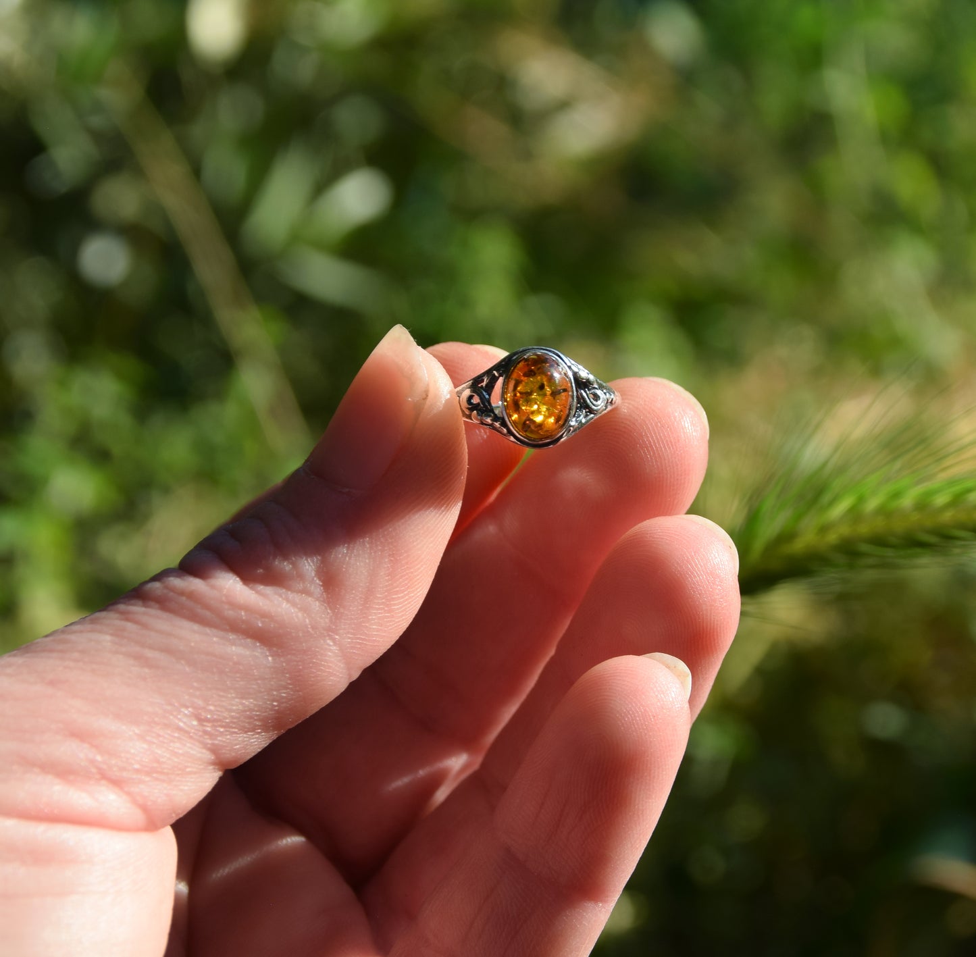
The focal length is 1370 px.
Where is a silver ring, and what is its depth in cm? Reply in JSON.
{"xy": [536, 397], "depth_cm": 14.9}
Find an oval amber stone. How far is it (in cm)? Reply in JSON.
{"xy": [537, 397], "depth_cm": 14.9}
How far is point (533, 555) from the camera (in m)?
0.159
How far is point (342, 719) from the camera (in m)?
0.163
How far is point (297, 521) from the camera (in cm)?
13.7
